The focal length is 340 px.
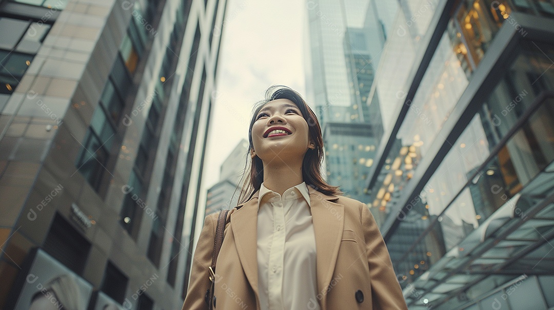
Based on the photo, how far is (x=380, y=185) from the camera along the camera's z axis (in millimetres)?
20109

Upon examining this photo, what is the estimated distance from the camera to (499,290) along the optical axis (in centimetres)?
1098

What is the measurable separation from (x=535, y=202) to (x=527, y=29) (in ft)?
14.0

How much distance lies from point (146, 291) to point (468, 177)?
45.8 ft

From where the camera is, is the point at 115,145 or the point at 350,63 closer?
the point at 115,145

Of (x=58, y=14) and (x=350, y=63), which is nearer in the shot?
(x=58, y=14)

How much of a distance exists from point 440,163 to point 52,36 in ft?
46.9

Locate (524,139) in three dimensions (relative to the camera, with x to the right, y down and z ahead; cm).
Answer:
(633, -39, 862)

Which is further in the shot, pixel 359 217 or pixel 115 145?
pixel 115 145

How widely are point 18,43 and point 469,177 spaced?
569 inches

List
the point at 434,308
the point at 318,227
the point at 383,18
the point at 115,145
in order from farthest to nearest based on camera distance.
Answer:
1. the point at 383,18
2. the point at 434,308
3. the point at 115,145
4. the point at 318,227

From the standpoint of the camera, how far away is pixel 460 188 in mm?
11914

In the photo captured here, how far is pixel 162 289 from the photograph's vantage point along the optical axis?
17516 millimetres

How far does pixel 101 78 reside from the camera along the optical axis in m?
11.2

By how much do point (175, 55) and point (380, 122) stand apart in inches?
520

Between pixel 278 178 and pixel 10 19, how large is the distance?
11.7m

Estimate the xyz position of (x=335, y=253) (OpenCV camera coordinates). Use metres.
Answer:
(0.30, 0.51, 1.73)

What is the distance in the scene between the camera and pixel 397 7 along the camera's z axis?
57.8ft

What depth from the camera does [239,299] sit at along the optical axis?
163 cm

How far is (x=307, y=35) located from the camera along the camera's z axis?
66125mm

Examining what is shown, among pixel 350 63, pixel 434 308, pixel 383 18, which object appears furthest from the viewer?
pixel 350 63

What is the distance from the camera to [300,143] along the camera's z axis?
7.47 ft

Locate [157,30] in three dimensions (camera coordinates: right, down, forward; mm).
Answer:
(-6048, -6321, 17094)
